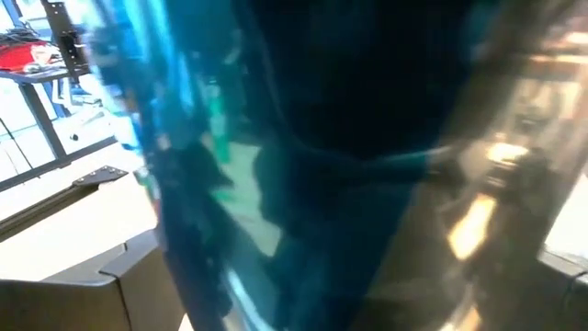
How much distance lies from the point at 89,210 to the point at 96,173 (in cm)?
9.3

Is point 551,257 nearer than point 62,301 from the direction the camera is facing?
No

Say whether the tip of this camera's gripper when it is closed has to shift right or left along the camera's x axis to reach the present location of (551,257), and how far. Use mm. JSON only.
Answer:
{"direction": "right", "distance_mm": 47}

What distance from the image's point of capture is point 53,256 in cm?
35.8

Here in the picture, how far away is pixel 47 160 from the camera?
83.99 inches

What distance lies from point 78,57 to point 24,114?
70.0 centimetres

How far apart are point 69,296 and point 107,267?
0.014 metres

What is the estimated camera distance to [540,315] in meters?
0.065

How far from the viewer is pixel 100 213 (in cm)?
42.0

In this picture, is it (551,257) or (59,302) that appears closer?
(59,302)

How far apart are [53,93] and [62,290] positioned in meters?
2.684

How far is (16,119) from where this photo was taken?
1.993 meters

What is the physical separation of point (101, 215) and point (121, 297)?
17.11 inches

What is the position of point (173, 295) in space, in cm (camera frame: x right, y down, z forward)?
(-3.3, 3.4, 7.8)

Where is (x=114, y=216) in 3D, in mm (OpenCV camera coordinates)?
(-261, 72, 417)

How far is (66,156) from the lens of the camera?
2145 mm

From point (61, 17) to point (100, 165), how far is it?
1637mm

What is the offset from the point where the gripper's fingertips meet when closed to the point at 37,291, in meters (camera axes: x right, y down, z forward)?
(-0.048, 0.000, -0.067)

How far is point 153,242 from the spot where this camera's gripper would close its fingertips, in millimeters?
59

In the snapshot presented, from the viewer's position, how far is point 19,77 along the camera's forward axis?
1.647 meters

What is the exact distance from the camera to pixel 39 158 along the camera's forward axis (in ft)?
6.955

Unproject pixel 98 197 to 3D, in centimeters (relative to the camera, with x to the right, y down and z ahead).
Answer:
(-30.6, 4.9, 44.9)

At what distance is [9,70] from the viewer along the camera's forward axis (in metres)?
1.681
